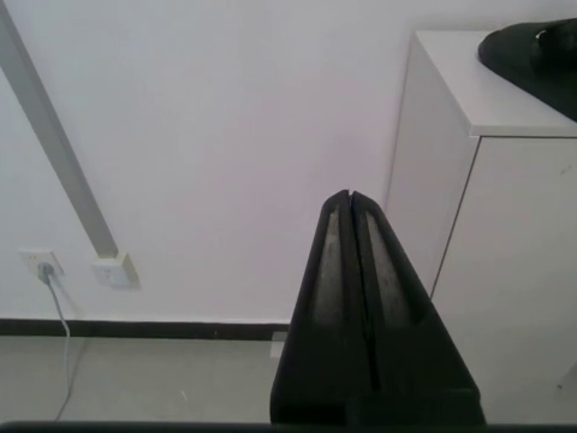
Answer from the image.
Input: Compute the depth difference, the spot at (239, 159) minus the spot at (542, 205). Tell me briefly.
Output: The gap is 0.289 m.
Input: Compute the depth difference, the spot at (212, 361) minus the spot at (564, 120). Tell me briefly.
Output: The gap is 0.601 m.
Input: Compute the depth difference, the spot at (284, 297) minus the spot at (547, 298). Tell me briefly.
Output: The gap is 0.418 m.
Input: How long would a straight line from the spot at (114, 244) to the spot at (284, 297) be? Tell me briefly.
Output: Best guess: 0.334 m.
Input: How far does the spot at (114, 244) lie from the point of view of this shot? Tell me briefly.
Output: Roughly 0.733 m from the viewpoint.
